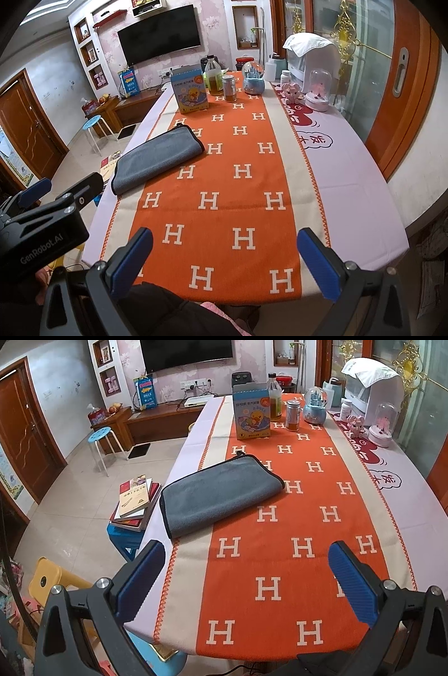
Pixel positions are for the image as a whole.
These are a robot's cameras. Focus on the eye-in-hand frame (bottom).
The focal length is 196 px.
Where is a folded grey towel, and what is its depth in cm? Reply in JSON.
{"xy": [218, 492], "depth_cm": 47.7}
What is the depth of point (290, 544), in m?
0.377
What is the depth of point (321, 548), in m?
0.360
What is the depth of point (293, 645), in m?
0.231
